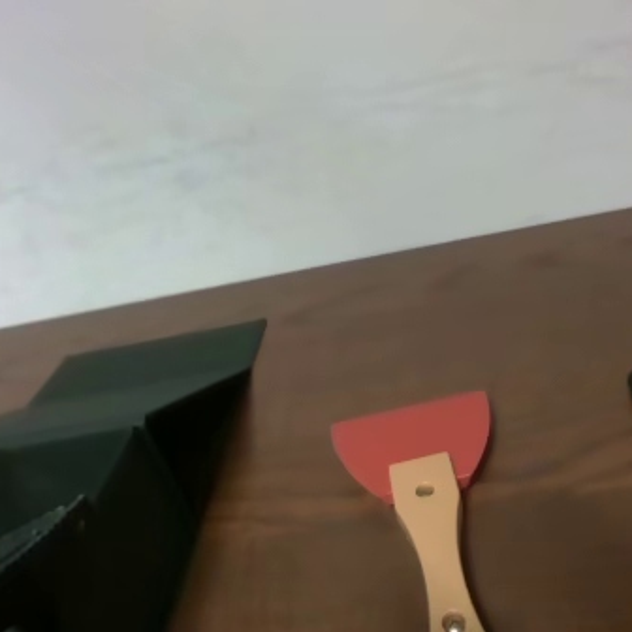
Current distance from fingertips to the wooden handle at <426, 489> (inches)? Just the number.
9
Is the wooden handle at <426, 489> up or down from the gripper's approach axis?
down
